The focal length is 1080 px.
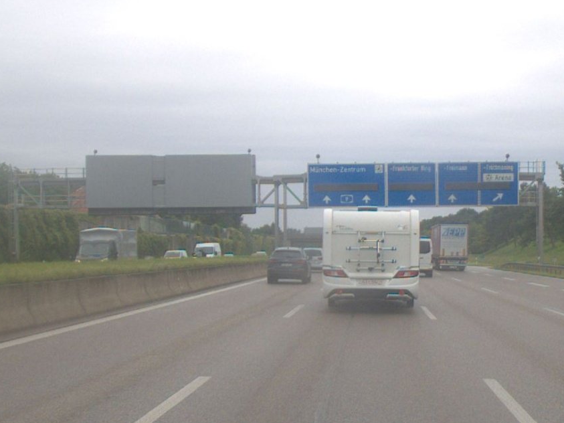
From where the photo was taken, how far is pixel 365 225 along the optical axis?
25937mm

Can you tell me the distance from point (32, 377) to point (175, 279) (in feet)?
75.7

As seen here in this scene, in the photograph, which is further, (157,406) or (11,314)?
(11,314)

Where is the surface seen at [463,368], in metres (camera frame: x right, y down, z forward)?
(2.44, 2.01, 14.32)

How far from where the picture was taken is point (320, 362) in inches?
592

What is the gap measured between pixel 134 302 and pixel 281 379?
650 inches

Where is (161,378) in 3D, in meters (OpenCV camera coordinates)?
(-1.44, 1.91, 13.16)

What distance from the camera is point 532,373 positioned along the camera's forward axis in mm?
13800

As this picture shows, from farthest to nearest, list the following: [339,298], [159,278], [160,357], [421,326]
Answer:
[159,278], [339,298], [421,326], [160,357]

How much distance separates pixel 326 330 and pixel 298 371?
7086 millimetres

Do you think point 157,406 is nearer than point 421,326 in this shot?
Yes

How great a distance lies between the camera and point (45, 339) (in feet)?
61.5

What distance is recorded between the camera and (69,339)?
1861 centimetres

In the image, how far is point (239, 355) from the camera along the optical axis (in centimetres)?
1608

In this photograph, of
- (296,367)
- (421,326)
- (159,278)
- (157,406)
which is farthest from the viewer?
(159,278)

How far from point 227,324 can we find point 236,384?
10.3 m

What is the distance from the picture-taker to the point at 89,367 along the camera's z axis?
550 inches

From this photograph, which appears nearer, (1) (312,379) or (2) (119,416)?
(2) (119,416)

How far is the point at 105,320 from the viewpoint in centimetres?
2378

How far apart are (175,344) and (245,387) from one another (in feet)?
19.3

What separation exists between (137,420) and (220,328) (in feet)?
38.1

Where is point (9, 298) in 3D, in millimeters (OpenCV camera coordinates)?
(-4837, 1490, 19865)

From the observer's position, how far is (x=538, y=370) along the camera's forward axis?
46.1 feet
